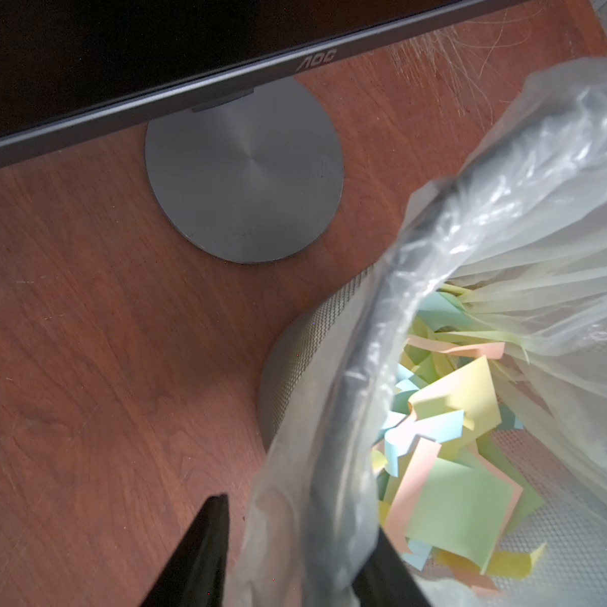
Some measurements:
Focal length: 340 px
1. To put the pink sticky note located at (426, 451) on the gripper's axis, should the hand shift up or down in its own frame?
down
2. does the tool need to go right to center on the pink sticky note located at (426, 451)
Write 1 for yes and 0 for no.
1
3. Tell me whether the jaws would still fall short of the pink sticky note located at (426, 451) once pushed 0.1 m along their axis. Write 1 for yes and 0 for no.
0
